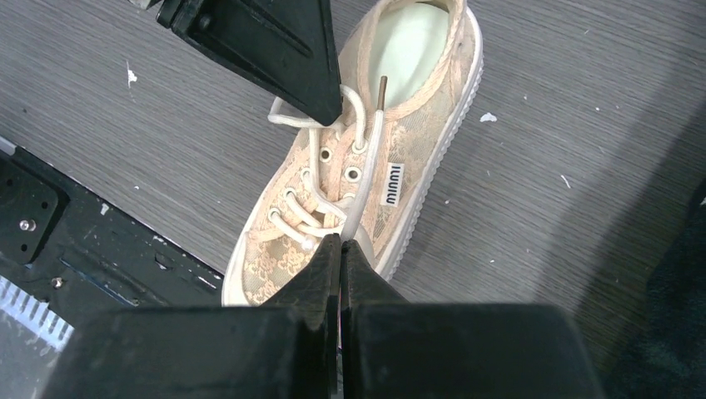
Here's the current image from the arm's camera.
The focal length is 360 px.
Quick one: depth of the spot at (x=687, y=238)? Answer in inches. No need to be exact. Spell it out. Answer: Six inches
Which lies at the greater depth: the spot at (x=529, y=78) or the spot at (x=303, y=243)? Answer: The spot at (x=529, y=78)
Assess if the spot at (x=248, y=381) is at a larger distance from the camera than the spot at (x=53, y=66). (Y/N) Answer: N
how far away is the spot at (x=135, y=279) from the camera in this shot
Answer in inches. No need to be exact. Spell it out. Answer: Eleven inches
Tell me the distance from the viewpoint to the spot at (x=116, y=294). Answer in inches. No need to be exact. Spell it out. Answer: Eleven inches
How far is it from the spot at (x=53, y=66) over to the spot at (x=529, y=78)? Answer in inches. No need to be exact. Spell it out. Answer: Fifteen inches
